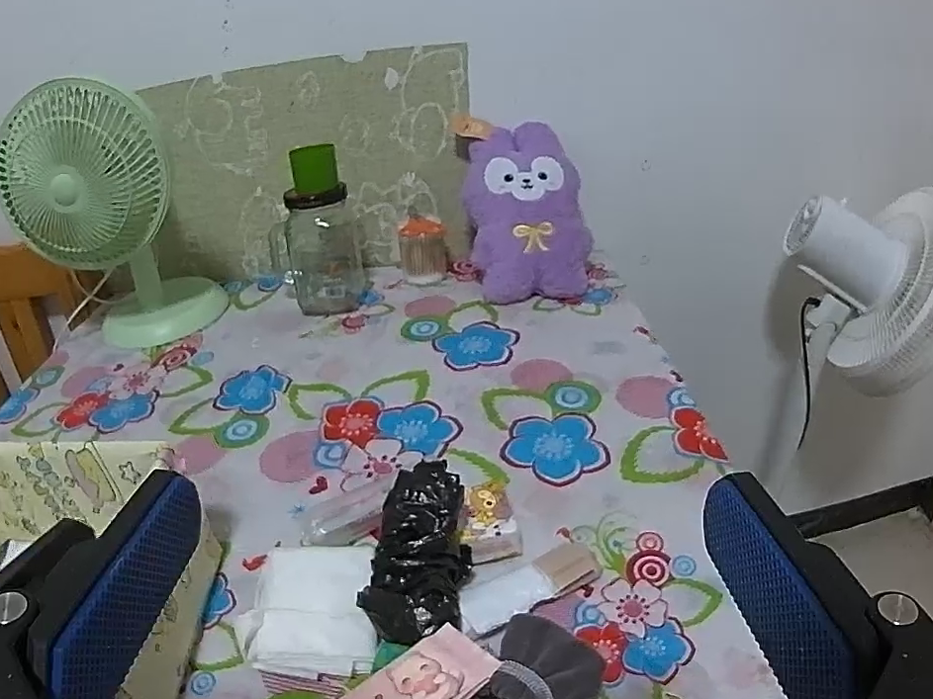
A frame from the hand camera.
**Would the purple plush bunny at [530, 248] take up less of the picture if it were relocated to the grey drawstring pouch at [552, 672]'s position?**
no

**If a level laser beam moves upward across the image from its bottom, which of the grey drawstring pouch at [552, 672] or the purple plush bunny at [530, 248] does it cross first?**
the grey drawstring pouch

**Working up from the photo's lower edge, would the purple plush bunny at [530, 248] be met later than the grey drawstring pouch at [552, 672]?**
yes

